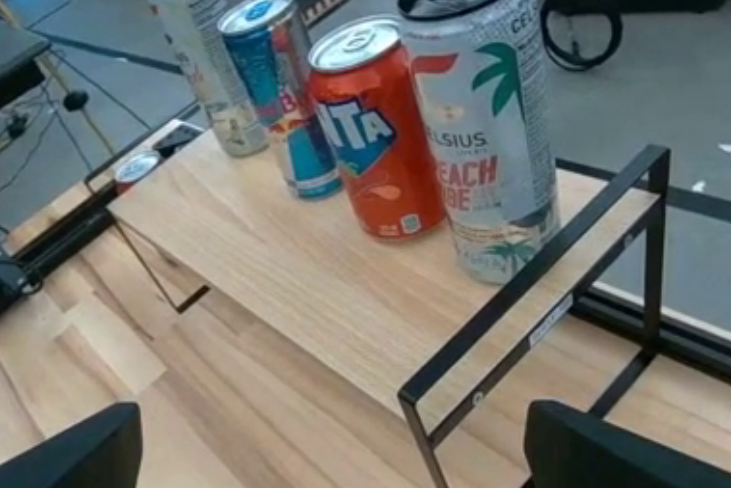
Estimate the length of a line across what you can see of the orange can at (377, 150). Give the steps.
Real size ≈ 12.6 cm
Endpoints: (346, 25), (399, 238)
Size in pixels = sqrt((399 - 346)^2 + (238 - 25)^2) = 219 px
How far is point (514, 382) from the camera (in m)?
0.47
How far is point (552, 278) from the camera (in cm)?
32.9
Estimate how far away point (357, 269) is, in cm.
39.8
